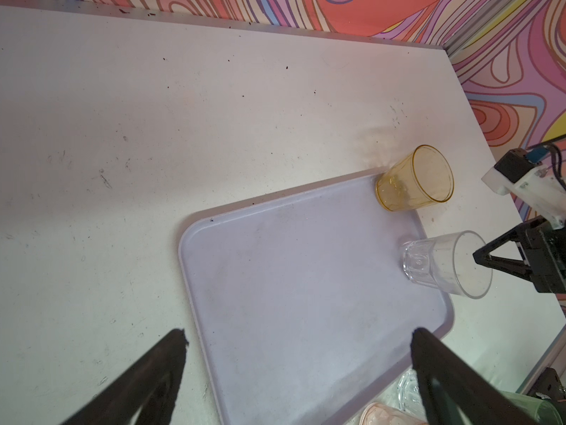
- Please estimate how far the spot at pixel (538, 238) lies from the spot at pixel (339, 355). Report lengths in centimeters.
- 26.2 centimeters
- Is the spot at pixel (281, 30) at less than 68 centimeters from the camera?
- yes
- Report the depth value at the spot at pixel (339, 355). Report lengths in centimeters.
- 31.1 centimeters
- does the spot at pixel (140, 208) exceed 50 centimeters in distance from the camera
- no
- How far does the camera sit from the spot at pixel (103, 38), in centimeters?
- 30.8 centimeters
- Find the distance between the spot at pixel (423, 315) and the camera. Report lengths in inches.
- 14.7 inches
